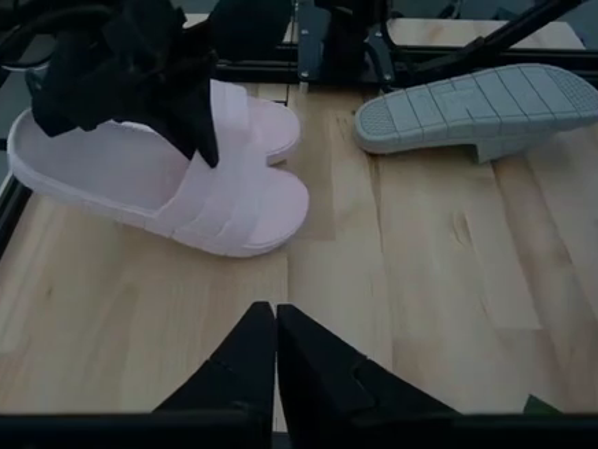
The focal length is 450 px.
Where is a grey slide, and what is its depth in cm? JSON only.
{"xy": [498, 109], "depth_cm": 47.5}
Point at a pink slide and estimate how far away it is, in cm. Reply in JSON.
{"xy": [229, 208], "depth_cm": 36.0}
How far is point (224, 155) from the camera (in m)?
0.361
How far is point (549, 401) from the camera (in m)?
0.357
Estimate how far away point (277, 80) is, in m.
0.619
